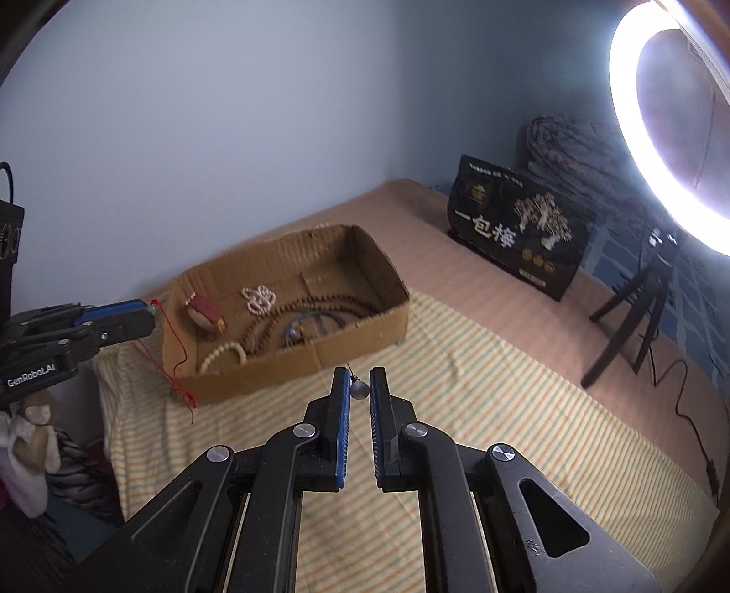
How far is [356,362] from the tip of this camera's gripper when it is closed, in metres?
0.162

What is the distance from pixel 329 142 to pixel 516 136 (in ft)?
2.594

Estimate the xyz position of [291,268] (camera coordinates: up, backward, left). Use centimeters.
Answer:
(4.7, -37.7, 9.4)

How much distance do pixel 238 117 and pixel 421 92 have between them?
1.360 feet

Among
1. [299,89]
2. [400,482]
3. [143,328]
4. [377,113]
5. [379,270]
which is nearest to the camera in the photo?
[400,482]

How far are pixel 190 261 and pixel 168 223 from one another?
8.6 cm

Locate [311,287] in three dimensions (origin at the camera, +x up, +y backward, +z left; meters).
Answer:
(0.021, -0.363, 0.062)

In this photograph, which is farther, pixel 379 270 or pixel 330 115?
pixel 330 115

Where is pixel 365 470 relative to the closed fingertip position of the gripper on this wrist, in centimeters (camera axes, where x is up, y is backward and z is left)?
(-10.5, -7.9, -0.4)

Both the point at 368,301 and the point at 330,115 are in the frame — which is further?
the point at 330,115

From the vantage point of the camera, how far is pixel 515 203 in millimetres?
345

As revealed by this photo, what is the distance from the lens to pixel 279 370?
25.0 centimetres

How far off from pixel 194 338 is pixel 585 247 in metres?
0.523

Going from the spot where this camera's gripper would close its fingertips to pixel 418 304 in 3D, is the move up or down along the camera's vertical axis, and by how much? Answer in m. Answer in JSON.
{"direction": "up", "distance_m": 0.034}

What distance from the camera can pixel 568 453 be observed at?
0.189m

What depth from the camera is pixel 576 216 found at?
276 mm

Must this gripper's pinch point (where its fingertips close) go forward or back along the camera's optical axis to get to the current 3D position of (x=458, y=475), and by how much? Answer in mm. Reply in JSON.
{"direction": "back", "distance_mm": 71}

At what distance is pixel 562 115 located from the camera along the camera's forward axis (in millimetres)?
615

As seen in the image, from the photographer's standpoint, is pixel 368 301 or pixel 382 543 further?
pixel 368 301

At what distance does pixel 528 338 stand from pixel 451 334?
4.10 inches

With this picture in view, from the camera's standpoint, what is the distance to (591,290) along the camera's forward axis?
358 mm

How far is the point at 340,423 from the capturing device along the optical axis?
3.31 inches

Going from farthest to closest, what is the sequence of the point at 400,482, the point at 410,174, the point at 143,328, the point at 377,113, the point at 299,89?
the point at 410,174 → the point at 377,113 → the point at 299,89 → the point at 143,328 → the point at 400,482

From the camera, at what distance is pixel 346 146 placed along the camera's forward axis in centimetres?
50.3

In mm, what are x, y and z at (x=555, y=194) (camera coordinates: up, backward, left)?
(144, -285, -261)

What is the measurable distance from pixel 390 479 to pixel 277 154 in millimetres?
506

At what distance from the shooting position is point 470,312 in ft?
1.106
